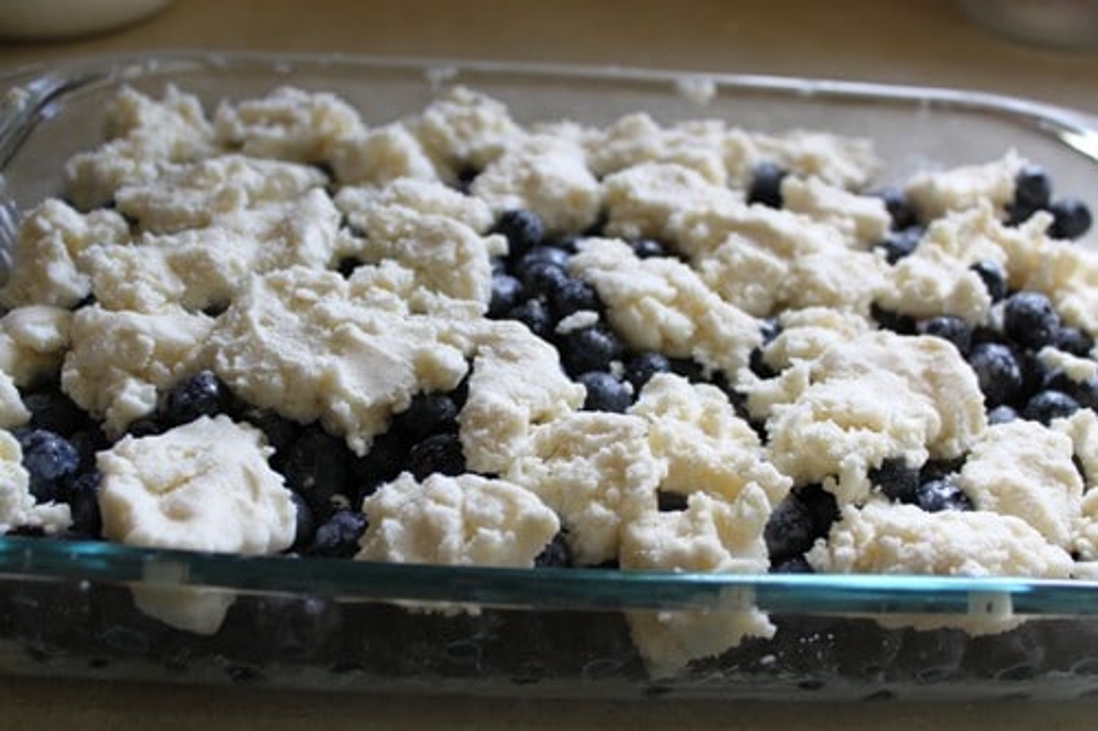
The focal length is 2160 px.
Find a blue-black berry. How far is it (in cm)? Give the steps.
Location: (47, 462)
Edges: (40, 429), (55, 499)
Apparent size = √((55 − 40)² + (499 − 429)²) = 72 px
Physical size ≈ 1.3 cm
Distance = focal length × physical size ÷ apparent size = 2160 × 1.3 ÷ 72 = 39.0 cm
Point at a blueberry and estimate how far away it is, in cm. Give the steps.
Location: (317, 468)
Edges: (312, 426), (323, 514)
Apparent size = √((323 − 312)² + (514 − 426)²) = 89 px
Physical size ≈ 1.6 cm
Distance = focal length × physical size ÷ apparent size = 2160 × 1.6 ÷ 89 = 38.8 cm
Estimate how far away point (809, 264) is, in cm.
45.4
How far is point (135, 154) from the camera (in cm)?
47.6
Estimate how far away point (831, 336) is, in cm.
43.6
